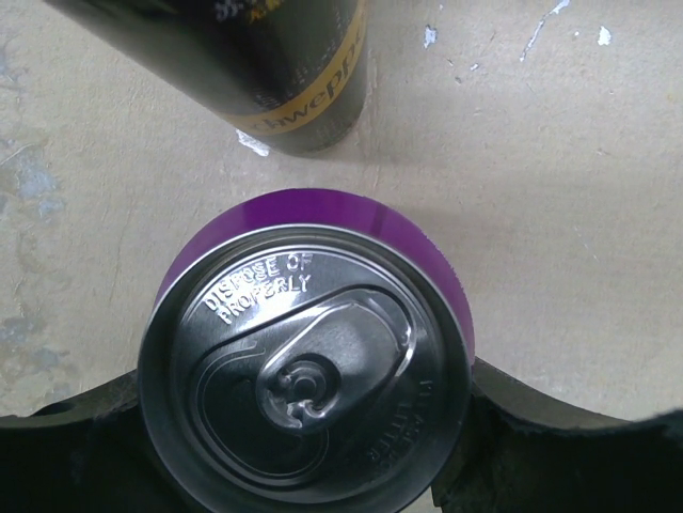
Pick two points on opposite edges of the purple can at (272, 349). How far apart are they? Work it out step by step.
True size ~ 6.4 cm
Opposite edges: (141, 349), (473, 351)
Apparent size = sqrt((473 - 141)**2 + (351 - 349)**2) = 332 px
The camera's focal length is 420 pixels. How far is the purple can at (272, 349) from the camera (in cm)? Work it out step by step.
Depth = focal length * true size / apparent size = 420 * 6.4 / 332 = 8.1 cm
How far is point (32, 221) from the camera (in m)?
0.198
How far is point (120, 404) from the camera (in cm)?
7.6
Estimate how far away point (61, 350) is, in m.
0.205
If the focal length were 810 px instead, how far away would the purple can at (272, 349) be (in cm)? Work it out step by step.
Depth = focal length * true size / apparent size = 810 * 6.4 / 332 = 15.6 cm
